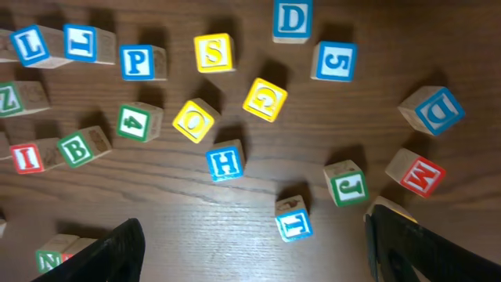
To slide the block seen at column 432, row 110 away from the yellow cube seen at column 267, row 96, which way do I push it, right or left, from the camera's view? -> right
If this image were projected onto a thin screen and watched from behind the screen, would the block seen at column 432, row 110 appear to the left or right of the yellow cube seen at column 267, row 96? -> left
